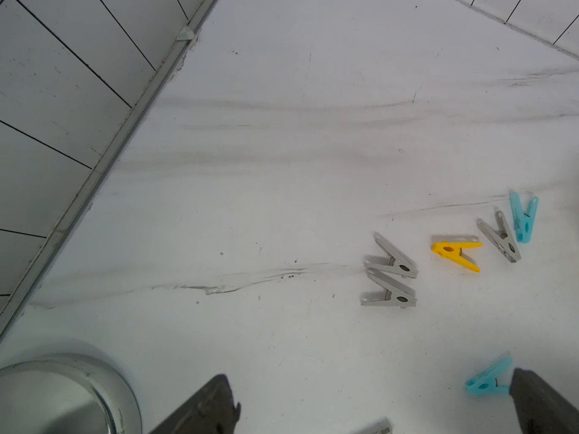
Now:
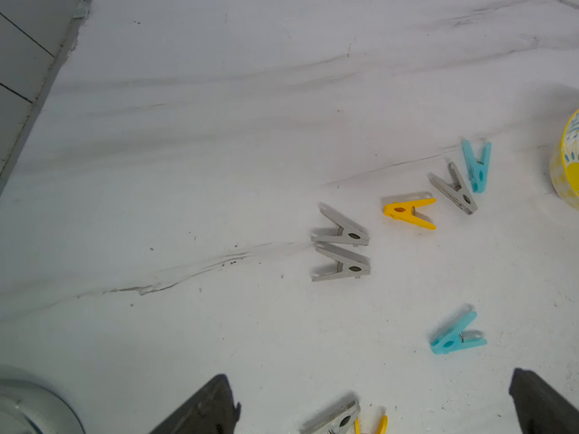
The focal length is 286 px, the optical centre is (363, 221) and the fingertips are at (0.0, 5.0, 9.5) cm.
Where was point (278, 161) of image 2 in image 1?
[340, 189]
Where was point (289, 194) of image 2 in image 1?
[347, 221]
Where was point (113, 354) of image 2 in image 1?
[174, 345]
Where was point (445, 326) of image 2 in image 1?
[481, 368]
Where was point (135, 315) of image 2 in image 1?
[199, 312]
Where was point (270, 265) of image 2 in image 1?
[324, 284]
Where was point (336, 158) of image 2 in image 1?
[393, 193]
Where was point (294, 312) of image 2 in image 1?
[341, 332]
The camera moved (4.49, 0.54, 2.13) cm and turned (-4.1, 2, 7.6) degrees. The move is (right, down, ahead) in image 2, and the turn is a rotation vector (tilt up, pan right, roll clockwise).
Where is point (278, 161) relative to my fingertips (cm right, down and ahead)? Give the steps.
Same point in image 1: (340, 189)
Lens distortion: small
With the camera's turn undone = (340, 189) rotated by (4.1, -2, -7.6) degrees = (324, 172)
Parallax in x = 324 − 278 = 46 px
Pixels from centre = 324 − 363 = -39 px
Depth = (focal length × move right − pixels from centre × move ahead) ÷ parallax = (286 × 4.49 − (-39) × 2.13) ÷ 46 = (1284.14 − (-83.07)) ÷ 46 = 1367.21 ÷ 46 = 29.7 cm
Right of the camera ≈ -8.8 cm
Down from the camera ≈ -5.8 cm
From the fingertips = (right, down, depth) − fingertips = (-8.8, -5.8, 29.7) − (0.0, 5.0, 9.5) = (-8.8, -10.8, 20.2) cm
If I closed now, would that point be between the fingertips? no
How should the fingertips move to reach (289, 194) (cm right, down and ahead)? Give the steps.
Same point in image 1: (347, 221)
Lens distortion: small
With the camera's turn undone = (347, 221) rotated by (4.1, -2, -7.6) degrees = (336, 203)
Parallax in x = 336 − 289 = 47 px
Pixels from centre = 336 − 363 = -27 px
Depth = (focal length × move right − pixels from centre × move ahead) ÷ parallax = (286 × 4.49 − (-27) × 2.13) ÷ 47 = (1284.14 − (-57.51)) ÷ 47 = 1341.65 ÷ 47 = 28.5 cm
Right of the camera ≈ -7.4 cm
Down from the camera ≈ -2.5 cm
From the fingertips = (right, down, depth) − fingertips = (-7.4, -2.5, 28.5) − (0.0, 5.0, 9.5) = (-7.4, -7.5, 19.0) cm
If I closed now, would that point be between the fingertips? no
